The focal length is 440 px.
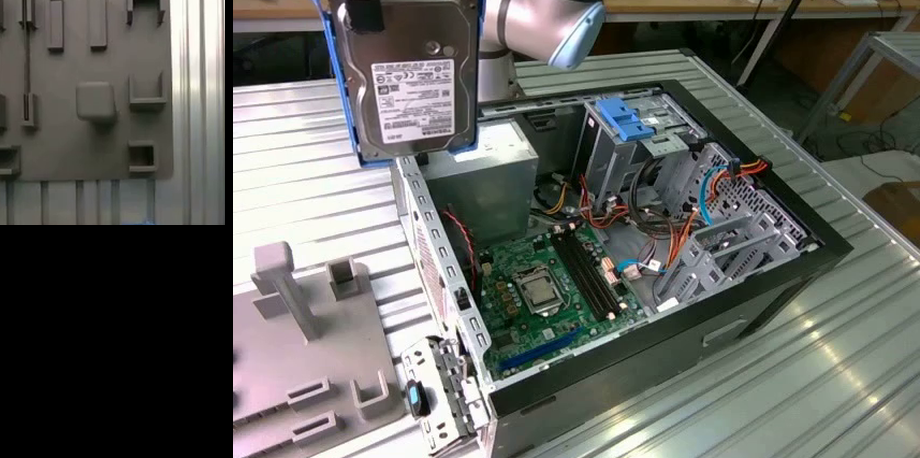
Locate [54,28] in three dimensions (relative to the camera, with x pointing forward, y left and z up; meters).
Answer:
(0.487, 0.063, 0.091)

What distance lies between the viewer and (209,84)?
1.608 ft

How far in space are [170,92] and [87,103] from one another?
0.16 meters

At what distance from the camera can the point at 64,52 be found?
49.1cm

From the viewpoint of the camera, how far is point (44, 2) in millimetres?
496

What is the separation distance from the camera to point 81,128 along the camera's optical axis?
48.5 cm

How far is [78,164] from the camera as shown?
481 millimetres

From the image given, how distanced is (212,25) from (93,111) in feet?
0.72

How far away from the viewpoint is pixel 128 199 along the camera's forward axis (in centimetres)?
48.0

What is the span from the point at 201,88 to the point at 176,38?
6.2 centimetres

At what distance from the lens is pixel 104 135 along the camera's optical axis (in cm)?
48.3

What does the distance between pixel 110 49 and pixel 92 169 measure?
0.437 feet

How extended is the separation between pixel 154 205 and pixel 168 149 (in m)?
0.07

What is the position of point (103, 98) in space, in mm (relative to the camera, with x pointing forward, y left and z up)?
(346, 7, 11)

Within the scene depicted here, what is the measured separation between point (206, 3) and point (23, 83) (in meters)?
0.22

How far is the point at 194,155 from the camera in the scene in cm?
48.2

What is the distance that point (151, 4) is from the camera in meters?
0.50

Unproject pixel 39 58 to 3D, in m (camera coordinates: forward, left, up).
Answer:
(0.492, 0.080, 0.058)
